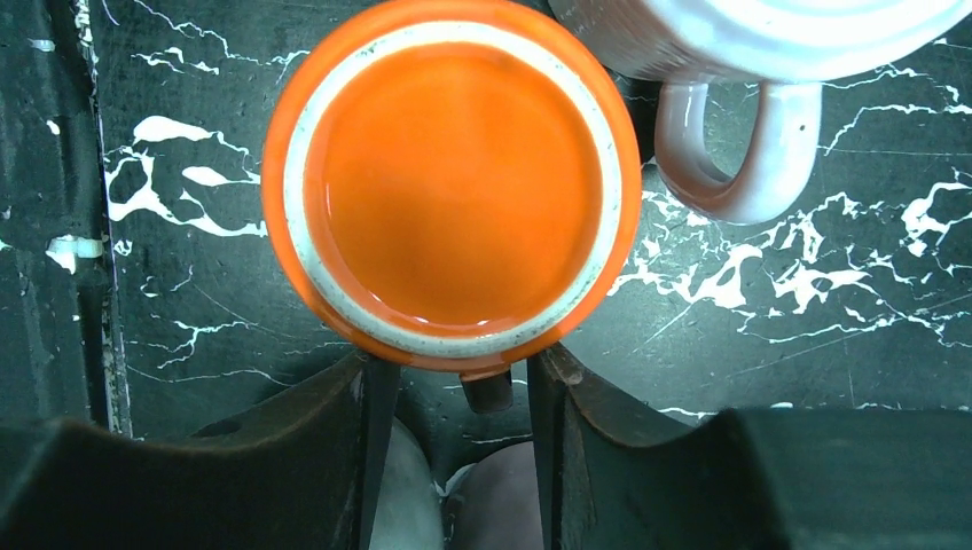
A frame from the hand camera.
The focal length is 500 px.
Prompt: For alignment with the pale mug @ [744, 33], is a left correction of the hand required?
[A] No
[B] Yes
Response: [A]

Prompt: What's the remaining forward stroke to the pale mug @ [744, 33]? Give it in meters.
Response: 0.017 meters

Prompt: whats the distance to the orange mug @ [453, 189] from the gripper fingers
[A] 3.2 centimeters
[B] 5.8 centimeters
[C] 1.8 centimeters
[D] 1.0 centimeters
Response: [B]

